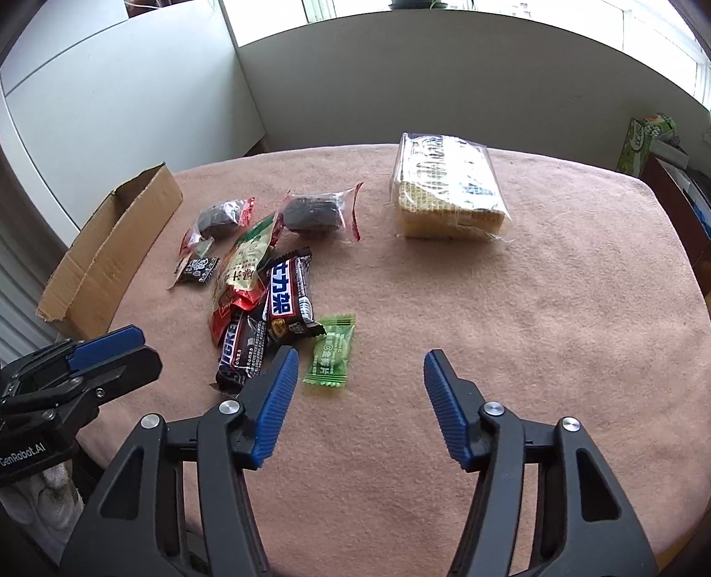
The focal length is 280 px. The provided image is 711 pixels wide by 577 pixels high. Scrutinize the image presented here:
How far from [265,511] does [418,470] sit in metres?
0.09

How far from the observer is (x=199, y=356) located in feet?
0.59

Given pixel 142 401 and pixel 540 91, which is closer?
pixel 142 401

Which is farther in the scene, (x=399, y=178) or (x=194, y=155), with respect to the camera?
(x=194, y=155)

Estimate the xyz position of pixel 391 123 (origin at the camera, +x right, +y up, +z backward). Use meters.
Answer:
(0.096, 0.441, -0.653)

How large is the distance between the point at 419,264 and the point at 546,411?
0.13 metres

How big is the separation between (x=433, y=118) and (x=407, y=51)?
19.6 centimetres

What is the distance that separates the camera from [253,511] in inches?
4.41

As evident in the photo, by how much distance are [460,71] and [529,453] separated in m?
0.73

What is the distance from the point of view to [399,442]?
127mm

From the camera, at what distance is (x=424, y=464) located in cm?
11.7

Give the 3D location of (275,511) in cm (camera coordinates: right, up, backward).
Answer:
(-4.4, -12.2, -11.2)

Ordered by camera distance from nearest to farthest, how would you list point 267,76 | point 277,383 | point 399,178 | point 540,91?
point 277,383, point 399,178, point 540,91, point 267,76

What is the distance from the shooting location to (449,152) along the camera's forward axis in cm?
20.6

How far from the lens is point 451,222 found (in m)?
0.18

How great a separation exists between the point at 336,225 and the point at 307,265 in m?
0.04

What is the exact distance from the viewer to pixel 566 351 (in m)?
0.13

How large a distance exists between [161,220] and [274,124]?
59.4 cm

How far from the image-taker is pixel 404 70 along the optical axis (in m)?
0.52

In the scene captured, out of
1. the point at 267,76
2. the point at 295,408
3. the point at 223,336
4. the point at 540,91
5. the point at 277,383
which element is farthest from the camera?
the point at 267,76

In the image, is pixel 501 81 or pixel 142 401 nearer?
pixel 142 401

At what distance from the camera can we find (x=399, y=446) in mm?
126

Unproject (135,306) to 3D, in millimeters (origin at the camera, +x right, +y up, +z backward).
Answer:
(-229, -20, -224)
